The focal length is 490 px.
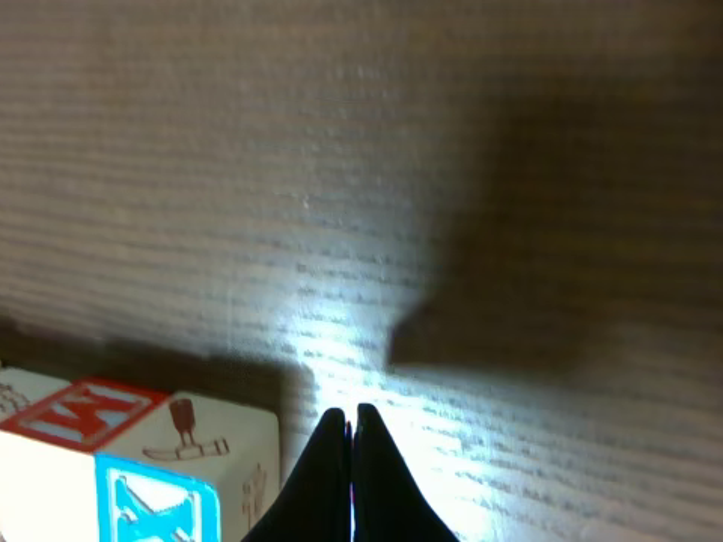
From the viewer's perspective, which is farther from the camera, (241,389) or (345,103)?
(241,389)

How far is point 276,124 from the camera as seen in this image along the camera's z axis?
107mm

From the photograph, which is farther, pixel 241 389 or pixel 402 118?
pixel 241 389

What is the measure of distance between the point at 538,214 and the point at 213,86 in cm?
7.6

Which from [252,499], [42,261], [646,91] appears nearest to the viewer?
[646,91]

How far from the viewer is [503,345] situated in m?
0.10

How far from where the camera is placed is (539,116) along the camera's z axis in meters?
0.09

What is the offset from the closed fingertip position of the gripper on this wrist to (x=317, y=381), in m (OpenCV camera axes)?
(-0.007, -0.008, 0.023)

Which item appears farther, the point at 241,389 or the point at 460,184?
the point at 241,389

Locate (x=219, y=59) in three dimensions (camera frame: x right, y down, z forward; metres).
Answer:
(-0.032, -0.048, 0.108)

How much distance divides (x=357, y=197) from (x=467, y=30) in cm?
3.9

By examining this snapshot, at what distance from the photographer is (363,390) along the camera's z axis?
0.12 metres

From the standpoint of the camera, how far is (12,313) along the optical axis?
139 millimetres

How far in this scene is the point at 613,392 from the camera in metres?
0.10

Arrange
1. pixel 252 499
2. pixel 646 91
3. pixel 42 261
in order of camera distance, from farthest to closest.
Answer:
pixel 42 261 > pixel 252 499 > pixel 646 91

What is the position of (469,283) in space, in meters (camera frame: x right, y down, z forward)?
(0.023, 0.003, 0.104)

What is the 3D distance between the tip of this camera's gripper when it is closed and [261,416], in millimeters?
34

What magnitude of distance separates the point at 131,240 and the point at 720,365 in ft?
0.44

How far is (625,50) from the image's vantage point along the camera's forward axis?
89 mm

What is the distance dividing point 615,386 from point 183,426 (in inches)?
3.75

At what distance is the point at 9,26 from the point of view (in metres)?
0.12

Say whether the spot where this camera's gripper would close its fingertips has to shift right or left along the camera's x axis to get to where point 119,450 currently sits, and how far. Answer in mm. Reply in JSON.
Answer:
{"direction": "left", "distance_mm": 48}

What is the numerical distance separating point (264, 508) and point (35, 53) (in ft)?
0.42

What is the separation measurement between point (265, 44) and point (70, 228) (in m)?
0.07

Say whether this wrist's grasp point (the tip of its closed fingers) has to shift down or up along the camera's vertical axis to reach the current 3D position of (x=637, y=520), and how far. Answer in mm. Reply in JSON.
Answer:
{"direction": "down", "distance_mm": 18}

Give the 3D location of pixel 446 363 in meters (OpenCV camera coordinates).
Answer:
(0.019, 0.020, 0.109)

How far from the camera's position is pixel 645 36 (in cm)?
8.8
